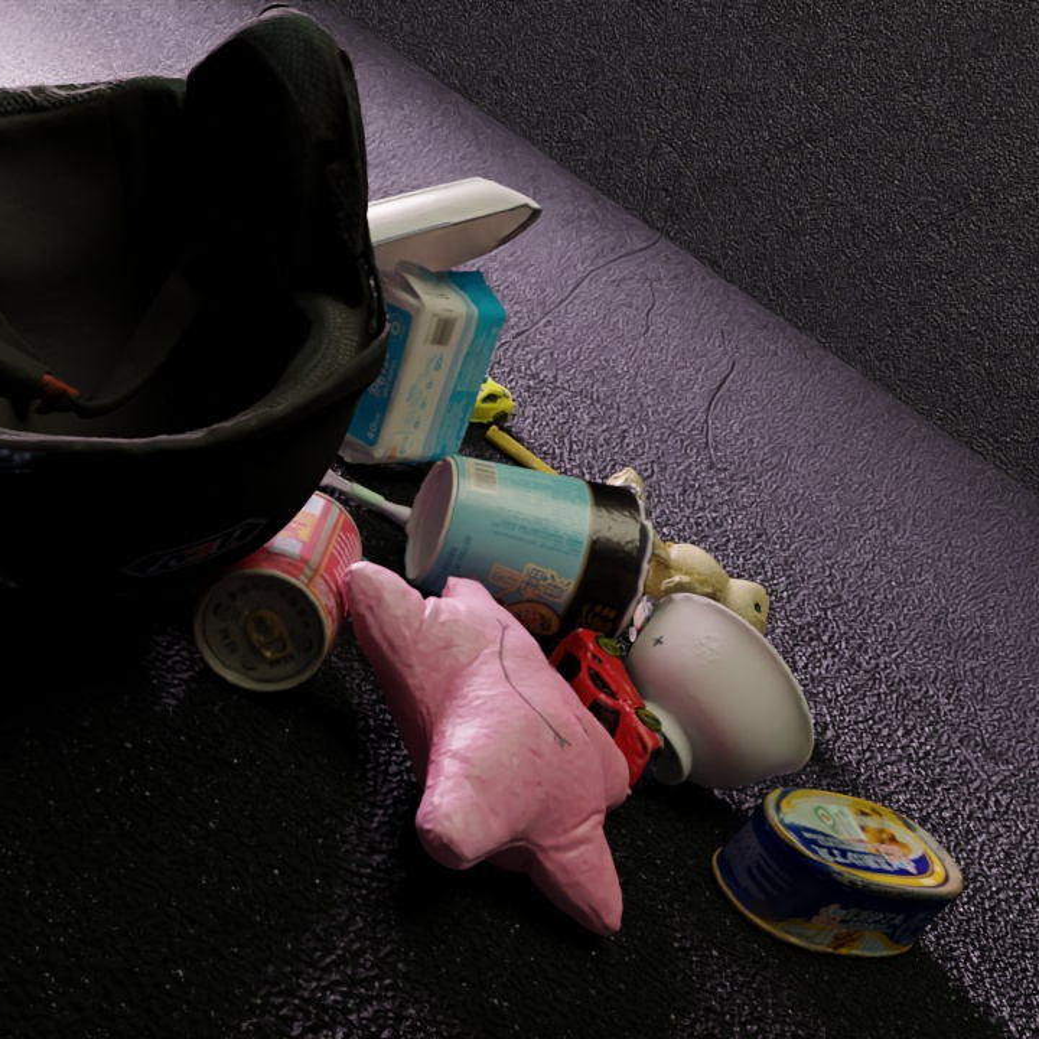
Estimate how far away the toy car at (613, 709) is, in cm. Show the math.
Edges: (564, 637), (647, 767)
Physical size ≈ 8.1 cm
Size in the image = √((647 - 564)² + (767 - 637)²) = 154 px
Focal length ≈ 1320 px
Depth = focal length · physical size / size in the image = 1320 · 8.1 / 154 = 69.4 cm
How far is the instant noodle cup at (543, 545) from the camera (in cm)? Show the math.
Edges: (405, 529), (647, 575)
Physical size ≈ 14.4 cm
Size in the image = √((647 - 405)² + (575 - 529)²) = 246 px
Depth = focal length · physical size / size in the image = 1320 · 14.4 / 246 = 77.3 cm
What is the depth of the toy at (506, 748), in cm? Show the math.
Edges: (356, 564), (613, 933)
Physical size ≈ 20.5 cm
Size in the image = √((613 - 356)² + (933 - 564)²) = 450 px
Depth = focal length · physical size / size in the image = 1320 · 20.5 / 450 = 60.1 cm
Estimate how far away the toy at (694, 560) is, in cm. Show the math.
Edges: (607, 481), (766, 627)
Physical size ≈ 15.1 cm
Size in the image = √((766 - 607)² + (627 - 481)²) = 216 px
Depth = focal length · physical size / size in the image = 1320 · 15.1 / 216 = 92.3 cm
